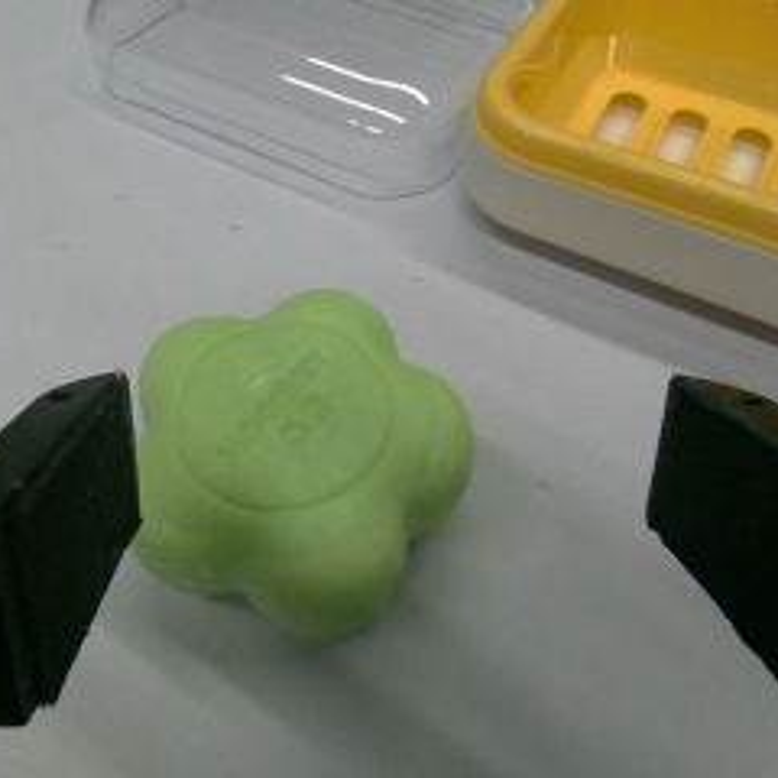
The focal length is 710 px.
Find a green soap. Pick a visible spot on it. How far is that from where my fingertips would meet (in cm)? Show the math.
Where the fingertips would meet: at (388, 429), depth ≈ 11.2 cm
Green soap: at (306, 442), depth ≈ 11.8 cm
Ahead = object depth - fingertip depth = 11.8 - 11.2 = 0.6 cm
Right of the fingertips ≈ -1.3 cm
Down from the fingertips ≈ 0.2 cm
Distance = √(ahead² + right² + down²) = √(0.6² + (-1.3)² + 0.2²) = 1.4 cm
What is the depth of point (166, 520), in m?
0.116
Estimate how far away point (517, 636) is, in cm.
13.4
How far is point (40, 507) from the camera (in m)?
0.068
